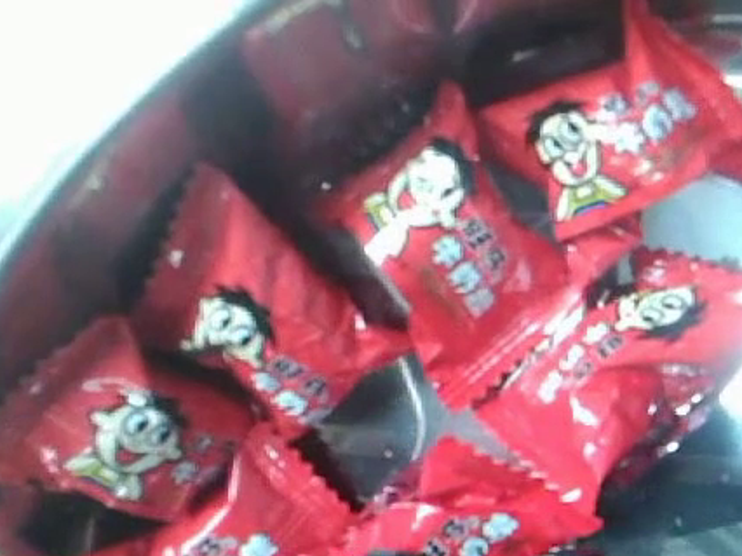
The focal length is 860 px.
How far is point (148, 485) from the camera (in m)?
0.128
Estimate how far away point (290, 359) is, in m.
0.122
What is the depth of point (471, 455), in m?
0.128
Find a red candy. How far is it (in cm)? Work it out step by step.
Position in the image: (619, 135)
Edges: (548, 203), (720, 75)
Size in pixels = sqrt((720 - 548)**2 + (203 - 75)**2) = 214 px
Physical size ~ 2.8 cm
Depth = focal length * physical size / size in pixels = 860 * 2.8 / 214 = 11.3 cm
